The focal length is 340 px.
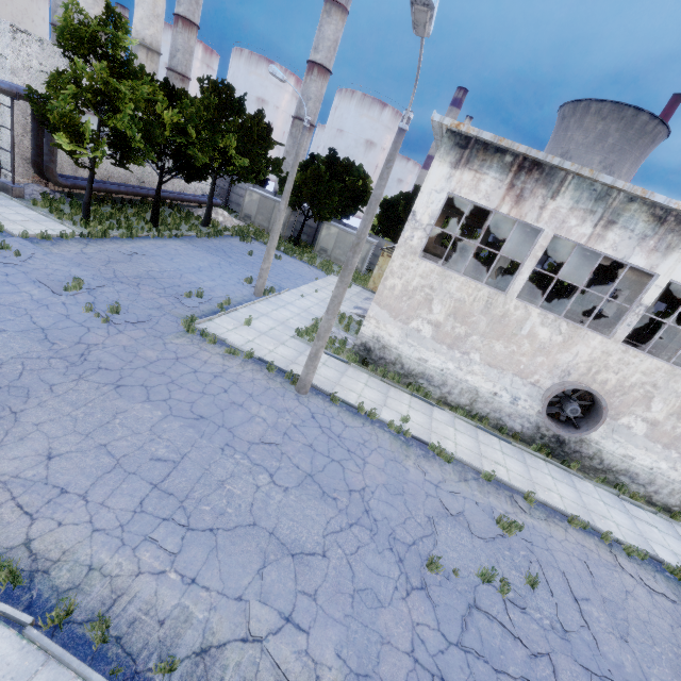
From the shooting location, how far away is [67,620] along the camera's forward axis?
16.0 feet

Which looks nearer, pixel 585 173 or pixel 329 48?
pixel 585 173

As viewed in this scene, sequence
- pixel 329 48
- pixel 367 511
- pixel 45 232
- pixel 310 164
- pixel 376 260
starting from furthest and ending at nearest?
pixel 329 48 > pixel 376 260 > pixel 310 164 > pixel 45 232 > pixel 367 511

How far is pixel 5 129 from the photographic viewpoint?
19078mm

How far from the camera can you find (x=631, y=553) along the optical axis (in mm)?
10602

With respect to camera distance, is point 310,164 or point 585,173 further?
point 310,164

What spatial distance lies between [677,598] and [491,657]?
25.1ft

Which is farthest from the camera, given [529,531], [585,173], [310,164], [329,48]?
[329,48]

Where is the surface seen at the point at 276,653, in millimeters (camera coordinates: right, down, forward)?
(-1013, 4932, 5359)

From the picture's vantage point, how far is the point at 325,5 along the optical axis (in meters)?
69.6

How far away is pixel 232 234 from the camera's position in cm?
2872

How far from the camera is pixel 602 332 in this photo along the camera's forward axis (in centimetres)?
2677

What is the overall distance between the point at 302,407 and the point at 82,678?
755cm

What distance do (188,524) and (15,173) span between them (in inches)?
981

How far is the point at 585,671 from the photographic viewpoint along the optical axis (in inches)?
272

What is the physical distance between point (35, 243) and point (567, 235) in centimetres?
2152

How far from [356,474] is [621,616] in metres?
7.26

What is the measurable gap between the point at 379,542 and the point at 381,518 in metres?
0.66

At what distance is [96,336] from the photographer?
10672 millimetres

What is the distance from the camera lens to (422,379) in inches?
603

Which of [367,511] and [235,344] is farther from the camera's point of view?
[235,344]

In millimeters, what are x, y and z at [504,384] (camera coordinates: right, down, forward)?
(6933, 1862, 14359)

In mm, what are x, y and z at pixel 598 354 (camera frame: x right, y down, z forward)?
(9887, 550, 13047)
